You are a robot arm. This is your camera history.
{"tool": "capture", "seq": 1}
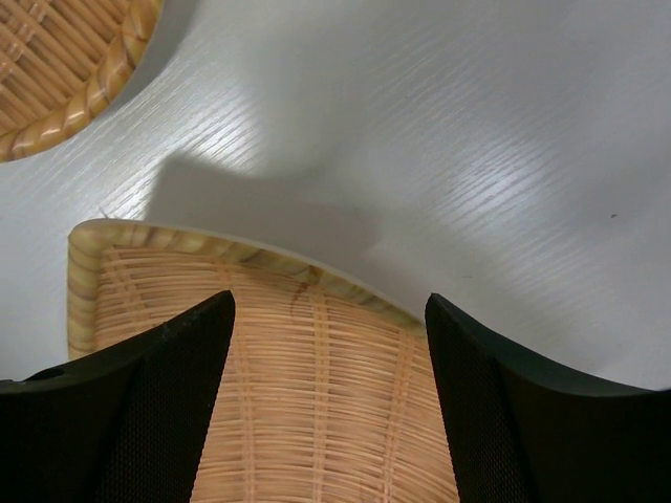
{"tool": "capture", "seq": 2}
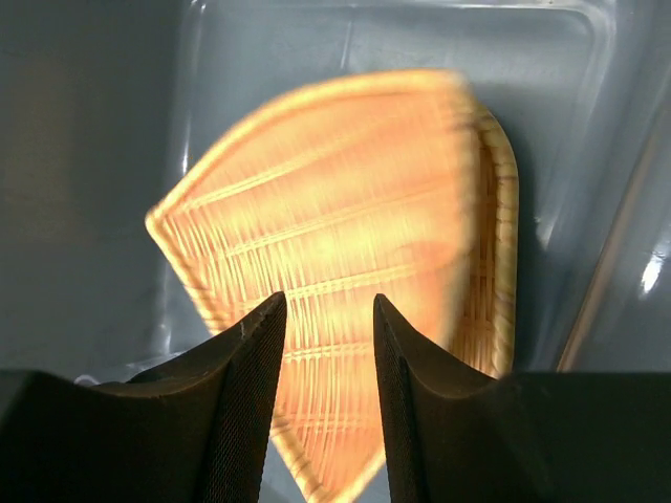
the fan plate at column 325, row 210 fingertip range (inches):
3.7
